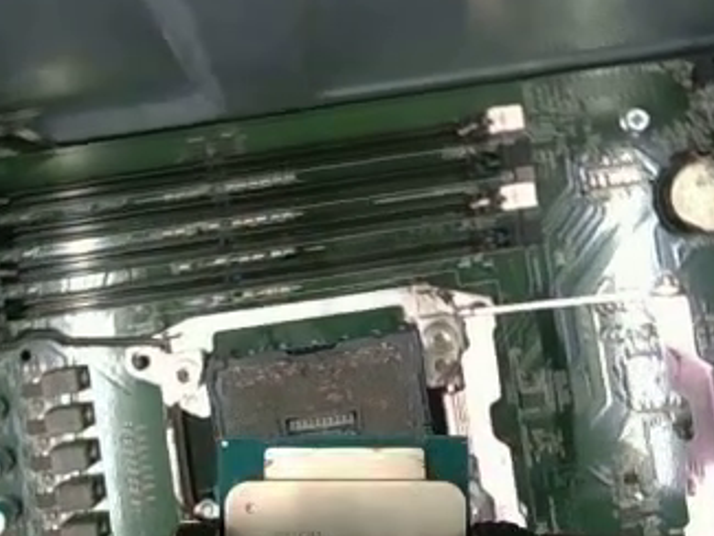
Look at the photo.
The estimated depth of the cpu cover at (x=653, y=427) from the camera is 25 cm.
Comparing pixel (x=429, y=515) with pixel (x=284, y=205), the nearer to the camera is pixel (x=429, y=515).
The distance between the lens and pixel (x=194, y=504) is 23 cm.
